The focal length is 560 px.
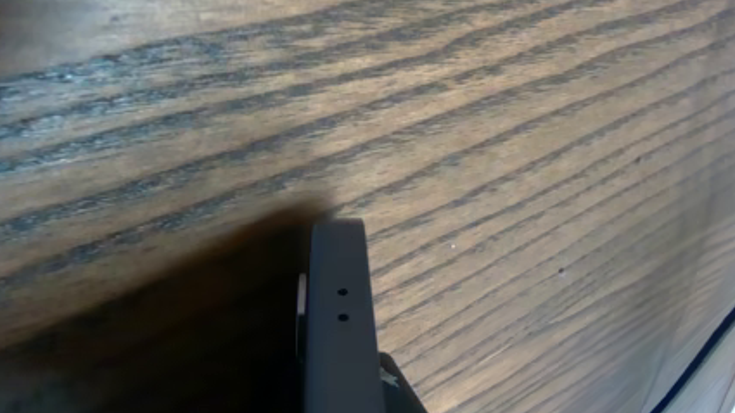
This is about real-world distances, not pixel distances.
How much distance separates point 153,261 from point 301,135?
0.03 m

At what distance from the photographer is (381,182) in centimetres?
9.5

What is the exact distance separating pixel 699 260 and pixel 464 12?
211mm

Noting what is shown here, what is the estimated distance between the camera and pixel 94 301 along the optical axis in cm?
6.9

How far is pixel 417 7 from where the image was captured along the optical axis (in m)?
0.08

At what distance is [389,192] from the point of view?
9.7 cm

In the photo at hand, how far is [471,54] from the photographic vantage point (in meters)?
0.10

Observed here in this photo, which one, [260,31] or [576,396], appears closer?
[260,31]

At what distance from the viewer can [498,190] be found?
120mm

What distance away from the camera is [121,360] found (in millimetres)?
75

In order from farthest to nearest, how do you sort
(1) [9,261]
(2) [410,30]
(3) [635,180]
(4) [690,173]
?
(4) [690,173]
(3) [635,180]
(2) [410,30]
(1) [9,261]

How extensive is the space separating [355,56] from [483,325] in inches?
3.33

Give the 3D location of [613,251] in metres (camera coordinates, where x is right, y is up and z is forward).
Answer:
(0.075, -0.014, 0.178)

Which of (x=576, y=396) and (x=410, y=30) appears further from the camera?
(x=576, y=396)

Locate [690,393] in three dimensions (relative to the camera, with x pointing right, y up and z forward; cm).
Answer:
(20.2, -11.7, 36.7)

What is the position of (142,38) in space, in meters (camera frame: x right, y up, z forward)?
(-0.025, 0.018, 0.059)

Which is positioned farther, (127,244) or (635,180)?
(635,180)

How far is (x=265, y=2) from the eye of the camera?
0.07 metres

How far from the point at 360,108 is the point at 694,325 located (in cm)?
27.6

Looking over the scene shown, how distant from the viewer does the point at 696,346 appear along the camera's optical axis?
0.32 meters

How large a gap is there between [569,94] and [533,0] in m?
0.03

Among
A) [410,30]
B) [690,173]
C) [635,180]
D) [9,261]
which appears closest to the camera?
[9,261]
